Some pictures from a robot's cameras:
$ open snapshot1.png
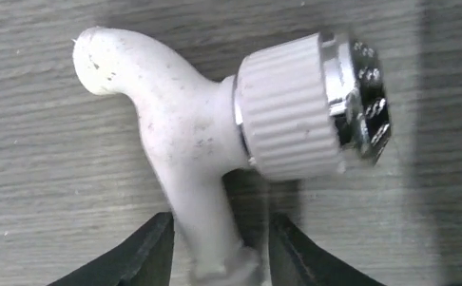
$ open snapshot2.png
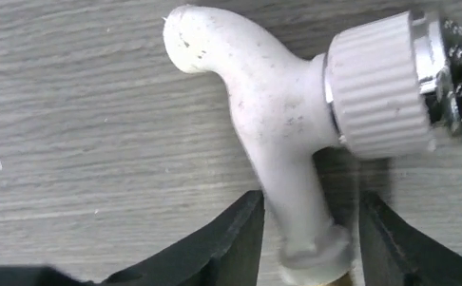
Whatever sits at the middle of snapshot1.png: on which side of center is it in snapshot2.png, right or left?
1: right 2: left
1
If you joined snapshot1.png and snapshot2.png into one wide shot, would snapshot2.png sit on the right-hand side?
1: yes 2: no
2
